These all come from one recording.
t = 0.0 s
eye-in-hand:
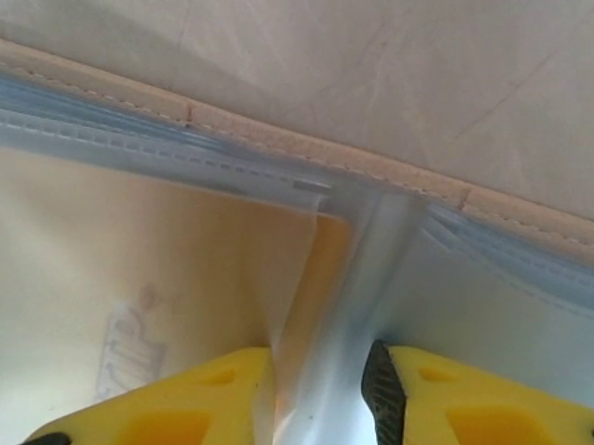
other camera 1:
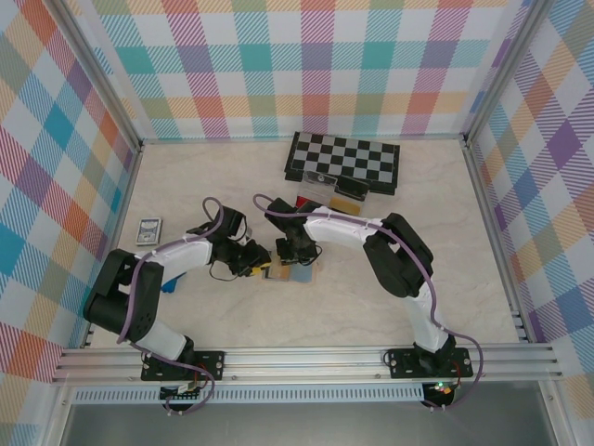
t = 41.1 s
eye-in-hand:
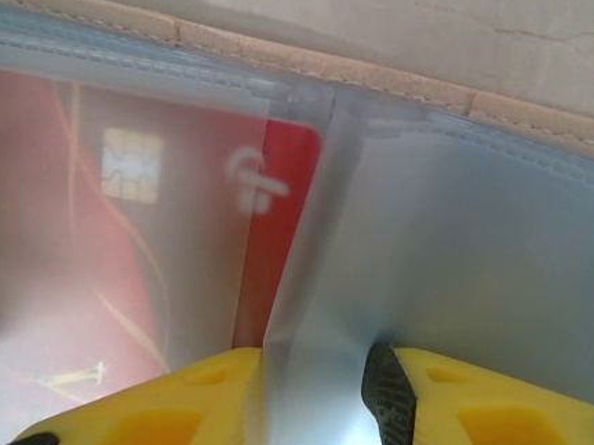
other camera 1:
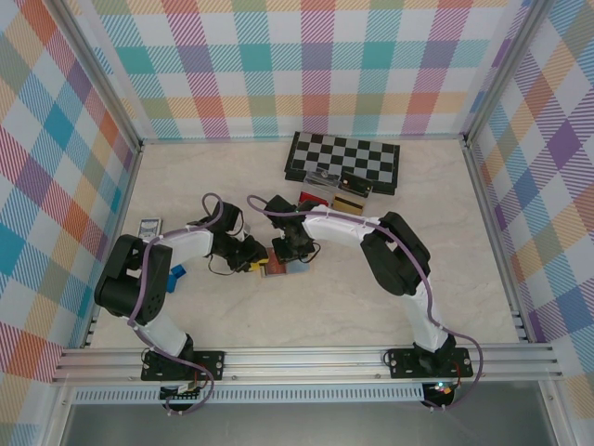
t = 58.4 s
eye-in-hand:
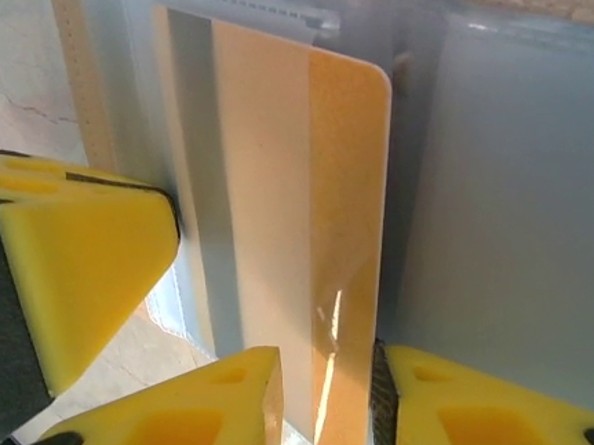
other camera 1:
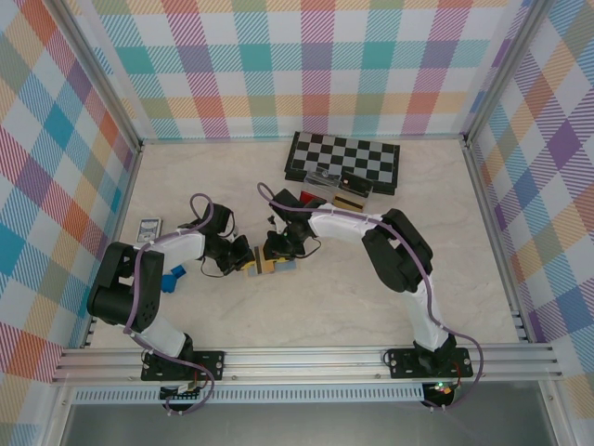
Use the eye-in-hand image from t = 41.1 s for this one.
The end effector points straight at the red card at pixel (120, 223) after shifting 33mm left and 27mm up.
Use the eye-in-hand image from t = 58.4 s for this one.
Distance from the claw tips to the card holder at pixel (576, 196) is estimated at 50mm.
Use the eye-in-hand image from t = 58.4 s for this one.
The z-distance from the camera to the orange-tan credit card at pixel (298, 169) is 89mm.
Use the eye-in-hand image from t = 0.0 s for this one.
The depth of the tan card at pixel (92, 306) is 91mm.
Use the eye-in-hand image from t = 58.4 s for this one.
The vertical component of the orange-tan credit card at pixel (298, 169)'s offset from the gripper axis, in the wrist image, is 33mm up.
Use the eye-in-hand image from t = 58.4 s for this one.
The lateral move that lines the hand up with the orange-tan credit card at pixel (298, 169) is 5mm left.
